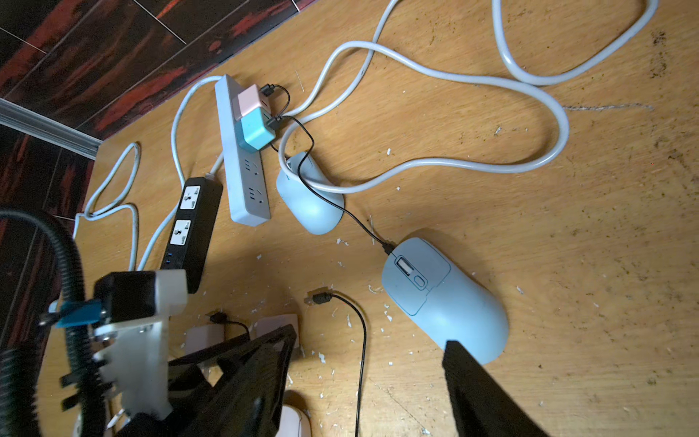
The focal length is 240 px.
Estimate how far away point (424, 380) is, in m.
0.21
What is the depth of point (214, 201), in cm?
37.6
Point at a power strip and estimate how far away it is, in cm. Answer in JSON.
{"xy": [248, 204], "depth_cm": 30.4}
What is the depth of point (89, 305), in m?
0.14
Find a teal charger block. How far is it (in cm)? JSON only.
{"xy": [258, 135], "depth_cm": 32.6}
